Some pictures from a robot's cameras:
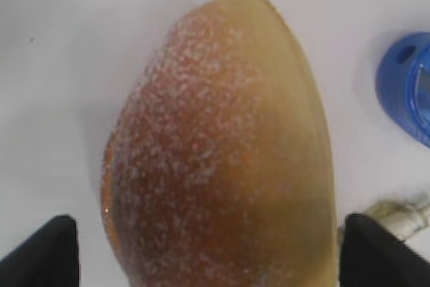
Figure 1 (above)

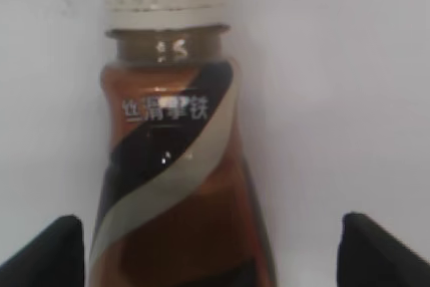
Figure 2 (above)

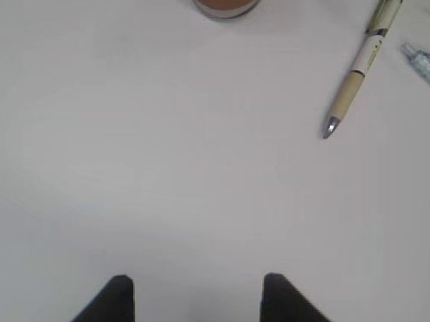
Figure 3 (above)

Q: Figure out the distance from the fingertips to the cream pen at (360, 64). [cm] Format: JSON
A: {"estimate_cm": 27.2}
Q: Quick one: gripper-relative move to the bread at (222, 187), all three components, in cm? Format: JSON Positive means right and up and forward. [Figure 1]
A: {"right_cm": 0.2, "up_cm": 2.2, "forward_cm": -0.9}
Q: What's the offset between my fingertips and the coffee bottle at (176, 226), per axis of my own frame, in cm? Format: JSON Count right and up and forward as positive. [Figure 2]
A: {"right_cm": -0.8, "up_cm": 0.7, "forward_cm": 0.0}
